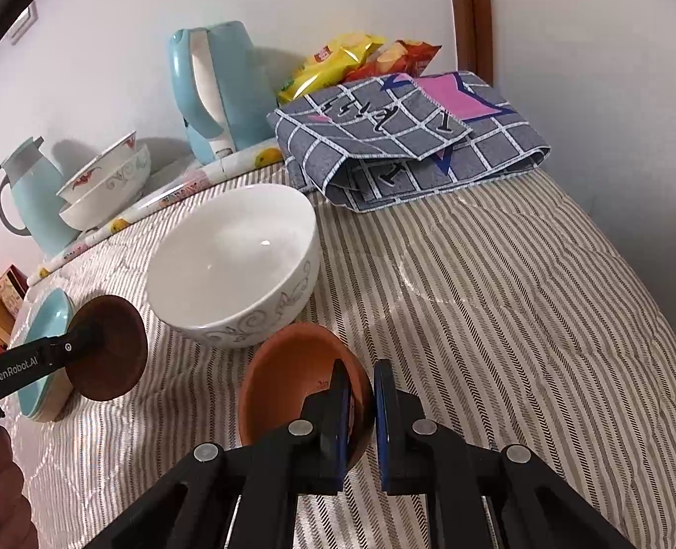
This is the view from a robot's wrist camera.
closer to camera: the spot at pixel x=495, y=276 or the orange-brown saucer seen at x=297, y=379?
orange-brown saucer seen at x=297, y=379
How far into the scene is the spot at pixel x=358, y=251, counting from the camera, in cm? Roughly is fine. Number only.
23
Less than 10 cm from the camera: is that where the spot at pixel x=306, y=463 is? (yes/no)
Yes
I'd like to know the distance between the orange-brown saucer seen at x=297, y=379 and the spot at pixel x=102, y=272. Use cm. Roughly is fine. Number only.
36
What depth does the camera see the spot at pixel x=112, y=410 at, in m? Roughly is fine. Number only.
0.18
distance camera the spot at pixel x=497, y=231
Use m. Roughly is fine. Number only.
0.22
